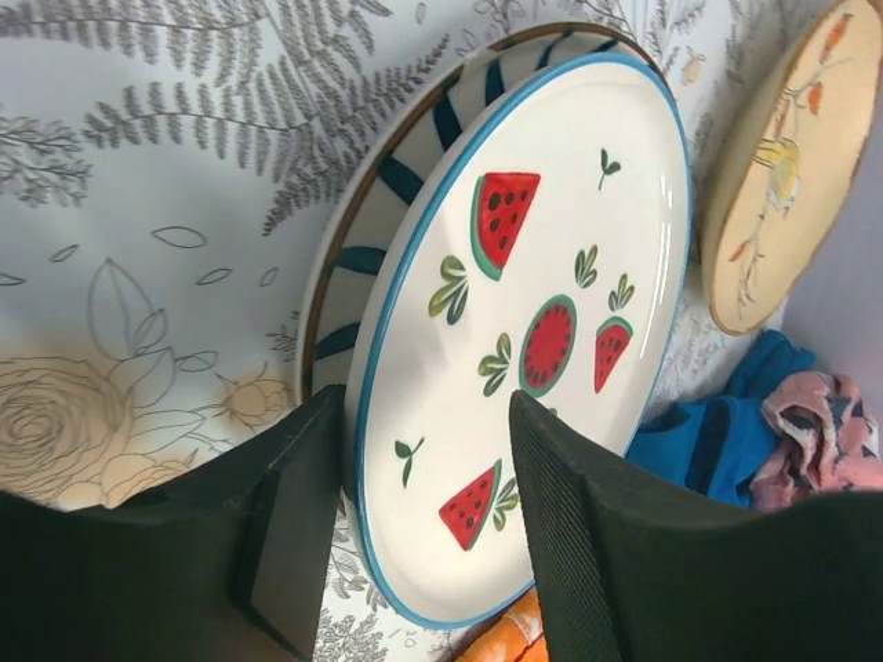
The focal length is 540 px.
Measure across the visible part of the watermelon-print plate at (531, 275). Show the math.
Real size ≈ 18.7 cm
Edges: (405, 613), (621, 57)
Size in the image = √((621 − 405)² + (613 − 57)²) = 596 px
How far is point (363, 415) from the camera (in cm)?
12.9
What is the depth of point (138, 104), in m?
0.115
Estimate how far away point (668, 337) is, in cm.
27.7
